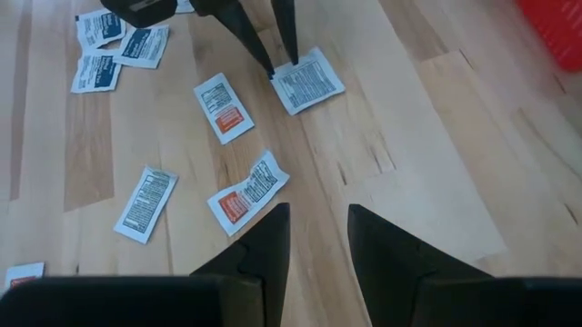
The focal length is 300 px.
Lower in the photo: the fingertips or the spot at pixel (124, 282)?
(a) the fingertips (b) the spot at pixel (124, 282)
(b)
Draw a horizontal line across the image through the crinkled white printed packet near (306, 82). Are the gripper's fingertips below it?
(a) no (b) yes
(b)
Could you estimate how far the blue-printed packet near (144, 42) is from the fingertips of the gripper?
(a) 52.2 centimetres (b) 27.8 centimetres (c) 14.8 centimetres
(b)
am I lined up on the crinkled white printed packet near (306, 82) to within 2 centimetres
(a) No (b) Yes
(a)
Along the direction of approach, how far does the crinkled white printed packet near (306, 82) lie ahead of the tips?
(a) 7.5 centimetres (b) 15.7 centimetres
(b)
